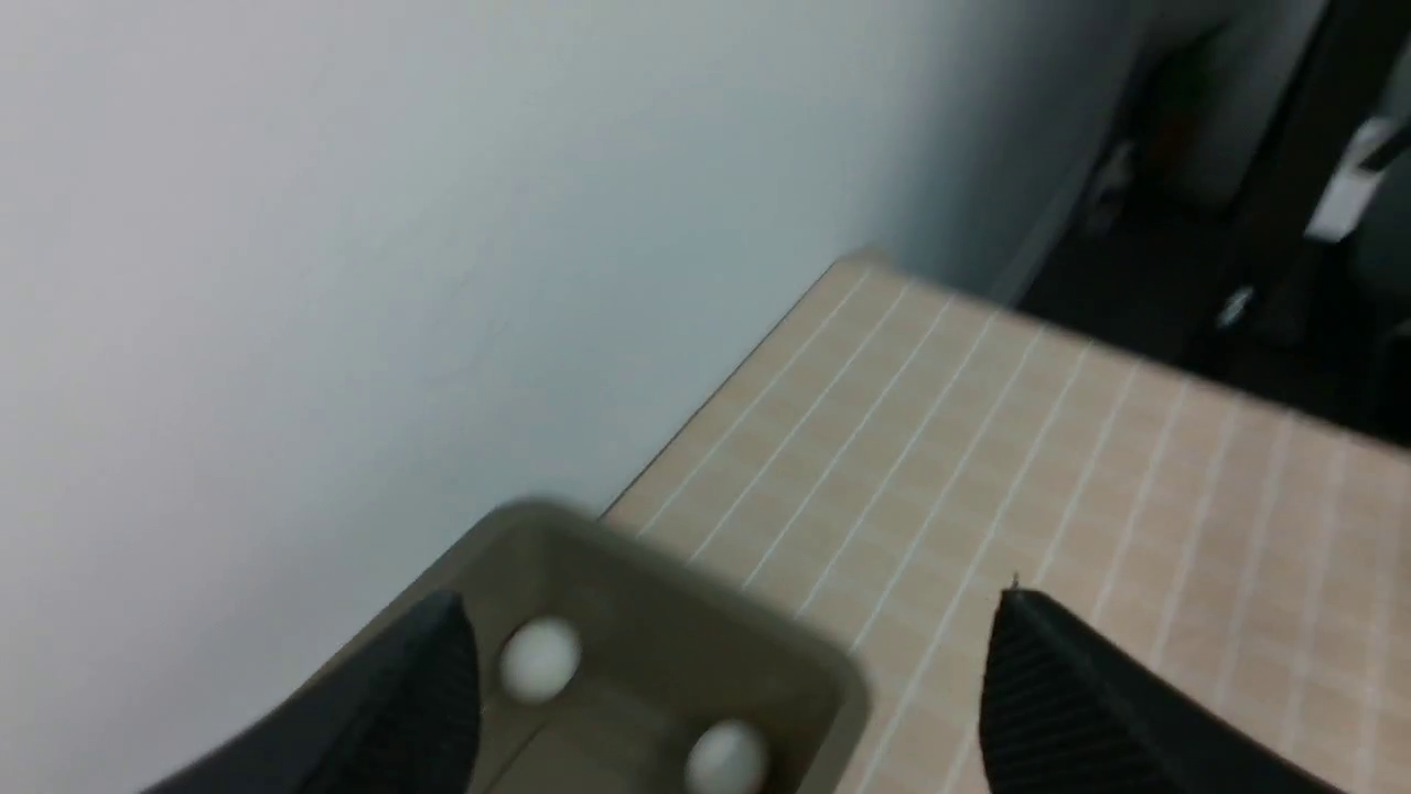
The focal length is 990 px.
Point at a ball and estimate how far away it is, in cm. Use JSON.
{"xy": [541, 654], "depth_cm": 54.2}
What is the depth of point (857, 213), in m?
0.914
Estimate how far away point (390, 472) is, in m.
0.454
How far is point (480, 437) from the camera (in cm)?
50.8
